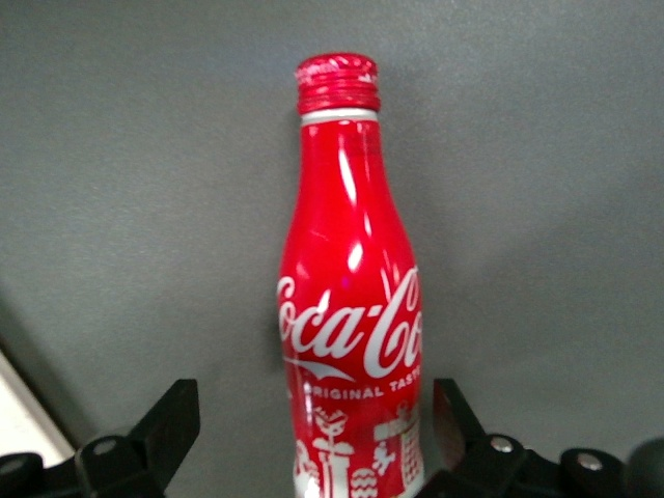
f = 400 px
Compare the depth of the spot at 628,382 and the bottle near 352,311; which is closer to the camera? Answer in JSON.
Answer: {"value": "bottle near 352,311"}
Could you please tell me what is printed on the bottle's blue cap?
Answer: The bottle's cap is actually red, not blue, and I'm afraid any print on it is too unclear to read.
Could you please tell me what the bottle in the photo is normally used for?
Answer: It is normally used for holding a drink.
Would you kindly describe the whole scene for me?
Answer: A single Coca-Cola bottle with white lettering and illustrations is seen against a plain grey surface. Black gripper fingers reach in from the lower left and lower right, on either side of it. A small bright, pale area is visible in the lower left corner.
